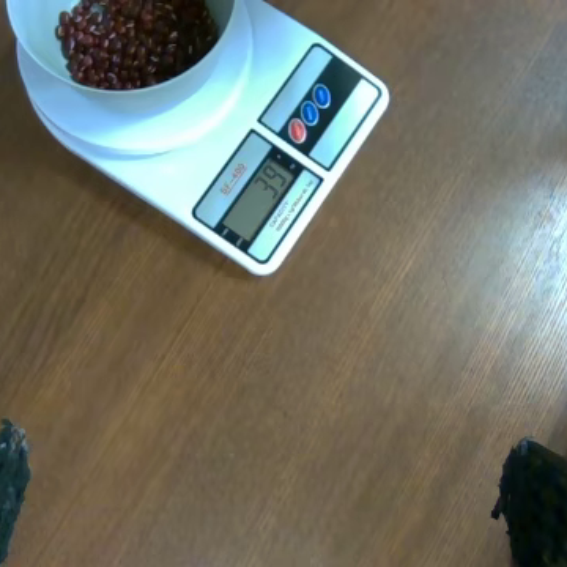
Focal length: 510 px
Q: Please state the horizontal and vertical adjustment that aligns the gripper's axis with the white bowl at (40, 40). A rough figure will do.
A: left 13 centimetres, then up 7 centimetres
